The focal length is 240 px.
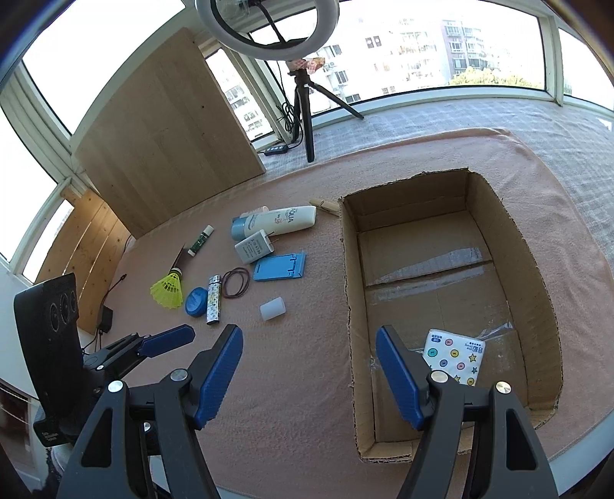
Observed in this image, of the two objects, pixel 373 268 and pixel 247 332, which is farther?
pixel 247 332

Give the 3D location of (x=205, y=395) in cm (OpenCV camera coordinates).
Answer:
(-3.5, 4.4, 6.6)

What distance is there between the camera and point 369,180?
13.86 inches

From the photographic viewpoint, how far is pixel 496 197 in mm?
176

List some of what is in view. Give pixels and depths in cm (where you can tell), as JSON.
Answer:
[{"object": "open cardboard box", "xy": [537, 292]}, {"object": "wooden board", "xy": [161, 142], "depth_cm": 43.5}, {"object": "patterned tissue pack", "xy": [457, 355], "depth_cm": 15.3}, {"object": "tripod", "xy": [305, 111], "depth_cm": 39.8}]

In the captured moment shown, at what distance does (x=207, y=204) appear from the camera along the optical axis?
54.0 centimetres

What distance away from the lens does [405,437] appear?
16.0cm

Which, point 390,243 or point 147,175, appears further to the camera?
point 147,175

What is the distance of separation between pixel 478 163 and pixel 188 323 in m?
0.543

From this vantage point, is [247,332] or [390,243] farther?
[247,332]

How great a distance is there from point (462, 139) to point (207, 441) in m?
0.628

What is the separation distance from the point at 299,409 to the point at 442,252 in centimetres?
23.2

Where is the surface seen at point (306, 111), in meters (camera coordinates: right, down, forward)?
(-0.003, -0.307, 0.398)

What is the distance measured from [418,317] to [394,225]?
0.123m

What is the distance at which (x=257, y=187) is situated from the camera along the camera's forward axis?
472mm

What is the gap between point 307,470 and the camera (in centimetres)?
17.4

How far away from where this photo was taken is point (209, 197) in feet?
1.819

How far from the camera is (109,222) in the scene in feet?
2.101
